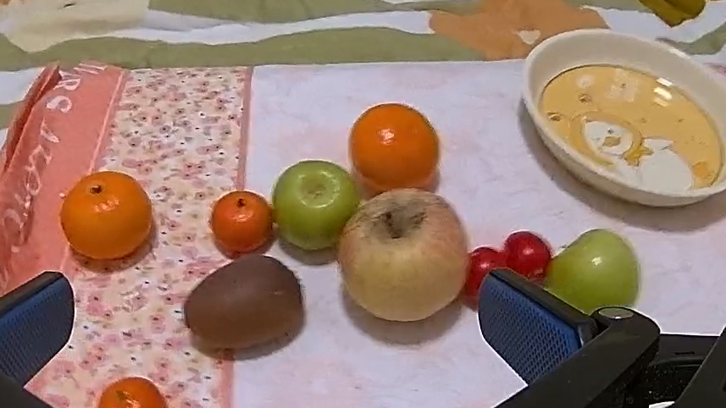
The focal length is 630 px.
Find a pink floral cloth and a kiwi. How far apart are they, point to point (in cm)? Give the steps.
Pink floral cloth: pixel (371, 376), depth ≈ 32.4 cm
Kiwi: pixel (246, 301), depth ≈ 33.0 cm
Difference across the image ≈ 8.0 cm
Depth difference = 33.0 - 32.4 = 0.6 cm
Total distance = √(difference across the image² + depth difference²) = √(8.0² + 0.6²) = 8.0 cm
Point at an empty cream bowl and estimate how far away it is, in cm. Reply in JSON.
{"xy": [549, 63], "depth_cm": 49.0}
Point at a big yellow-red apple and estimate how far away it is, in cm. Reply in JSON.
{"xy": [402, 255], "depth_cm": 31.5}
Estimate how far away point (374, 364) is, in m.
0.329
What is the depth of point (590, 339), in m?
0.097
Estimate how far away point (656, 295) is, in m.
0.341
